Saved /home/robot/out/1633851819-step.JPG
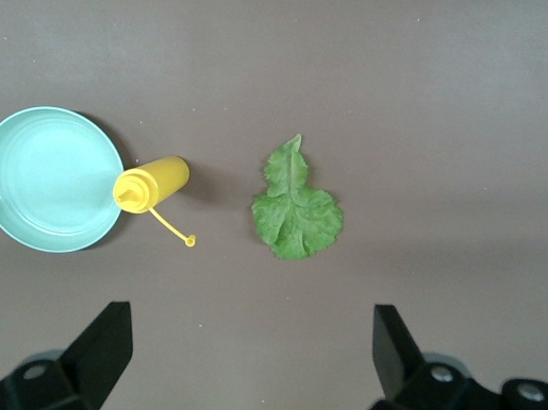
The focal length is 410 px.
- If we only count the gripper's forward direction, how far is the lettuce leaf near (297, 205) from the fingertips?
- 390 mm
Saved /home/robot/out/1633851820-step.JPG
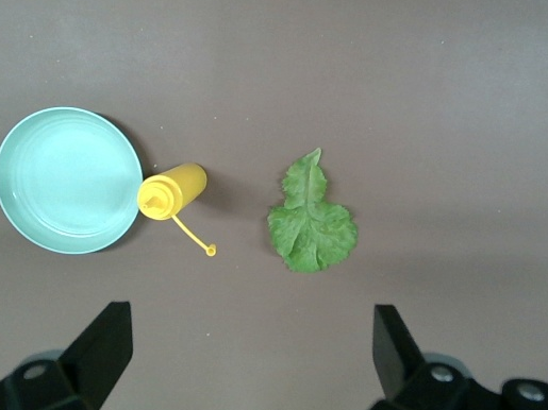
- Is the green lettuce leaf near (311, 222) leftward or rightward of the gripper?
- right
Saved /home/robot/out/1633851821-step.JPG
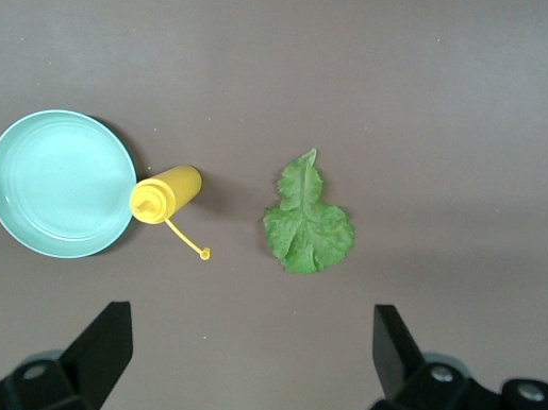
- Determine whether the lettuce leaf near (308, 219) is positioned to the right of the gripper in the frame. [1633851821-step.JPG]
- yes
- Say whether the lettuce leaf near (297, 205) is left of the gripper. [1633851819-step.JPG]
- no
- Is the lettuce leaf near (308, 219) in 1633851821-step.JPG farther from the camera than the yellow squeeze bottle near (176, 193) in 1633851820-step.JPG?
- yes
